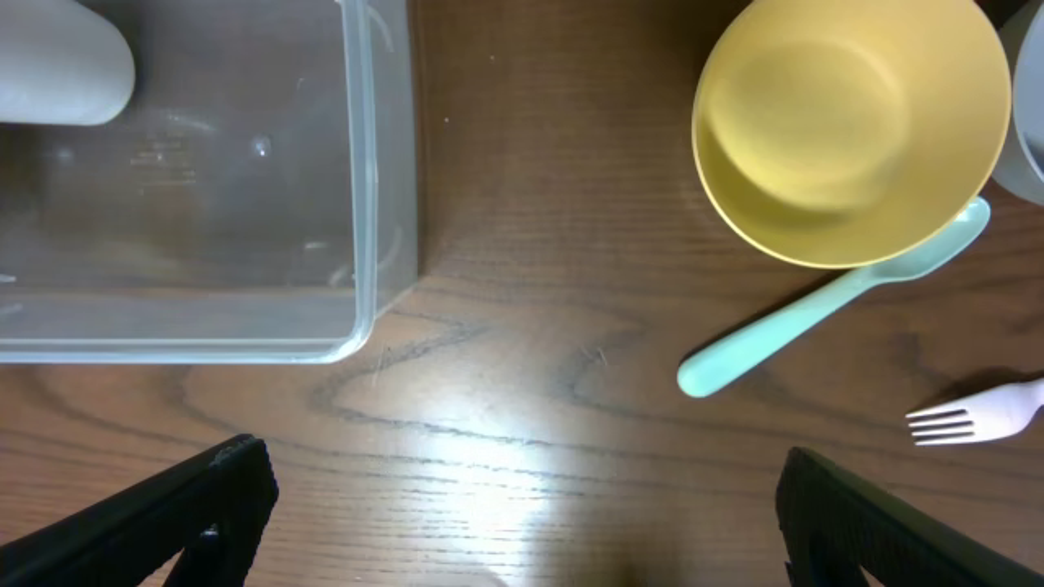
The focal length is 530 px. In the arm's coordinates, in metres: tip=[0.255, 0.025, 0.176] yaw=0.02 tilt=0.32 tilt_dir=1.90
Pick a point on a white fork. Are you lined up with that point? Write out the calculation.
White fork: pixel (984, 416)
Going straight down, the gripper lands at: (555, 313)
Offset right in the image: about 0.210 m
Offset up in the image: about -0.044 m
Image right, in the arm's axes = (cos(yaw), sin(yaw)) = (cos(0.02), sin(0.02)) = (1.000, 0.020)
Image up, in the arm's axes = (-sin(yaw), cos(yaw)) = (-0.020, 1.000)
Move = offset right * image right + offset up * image up = 0.210 * (1.000, 0.020) + (-0.044) * (-0.020, 1.000) = (0.211, -0.040) m
Goal = tip + move = (0.255, 0.025) + (0.211, -0.040) = (0.466, -0.015) m
Distance to move = sqrt(0.211^2 + (-0.040)^2) = 0.215 m
Lined up (within 0.02 m)? 0.215 >= 0.02, so no
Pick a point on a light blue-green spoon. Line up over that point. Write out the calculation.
Light blue-green spoon: pixel (734, 356)
Going straight down, the gripper lands at: (555, 313)
Offset right in the image: about 0.092 m
Offset up in the image: about -0.019 m
Image right, in the arm's axes = (cos(yaw), sin(yaw)) = (cos(0.02), sin(0.02)) = (1.000, 0.020)
Image up, in the arm's axes = (-sin(yaw), cos(yaw)) = (-0.020, 1.000)
Move = offset right * image right + offset up * image up = 0.092 * (1.000, 0.020) + (-0.019) * (-0.020, 1.000) = (0.092, -0.017) m
Goal = tip + move = (0.255, 0.025) + (0.092, -0.017) = (0.347, 0.008) m
Distance to move = sqrt(0.092^2 + (-0.017)^2) = 0.094 m
Lined up to begin with (within 0.02 m)? 0.094 >= 0.02, so no
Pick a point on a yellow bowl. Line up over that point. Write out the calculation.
Yellow bowl: pixel (853, 95)
Going straight down, the gripper lands at: (555, 313)
Offset right in the image: about 0.138 m
Offset up in the image: about 0.108 m
Image right, in the arm's axes = (cos(yaw), sin(yaw)) = (cos(0.02), sin(0.02)) = (1.000, 0.020)
Image up, in the arm's axes = (-sin(yaw), cos(yaw)) = (-0.020, 1.000)
Move = offset right * image right + offset up * image up = 0.138 * (1.000, 0.020) + 0.108 * (-0.020, 1.000) = (0.136, 0.111) m
Goal = tip + move = (0.255, 0.025) + (0.136, 0.111) = (0.391, 0.136) m
Distance to move = sqrt(0.136^2 + 0.111^2) = 0.176 m
Lined up to begin with (within 0.02 m)? 0.176 >= 0.02, so no
